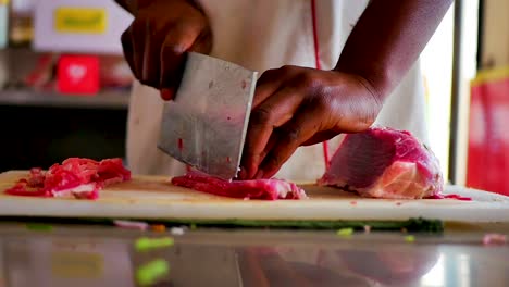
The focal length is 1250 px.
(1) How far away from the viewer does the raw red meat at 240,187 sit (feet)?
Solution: 4.8 ft
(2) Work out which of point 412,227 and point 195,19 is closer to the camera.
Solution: Point 412,227
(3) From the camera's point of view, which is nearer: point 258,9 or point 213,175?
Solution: Point 213,175
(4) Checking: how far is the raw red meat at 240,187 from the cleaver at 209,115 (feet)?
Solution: 0.4 ft
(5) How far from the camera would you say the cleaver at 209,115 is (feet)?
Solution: 5.0 ft
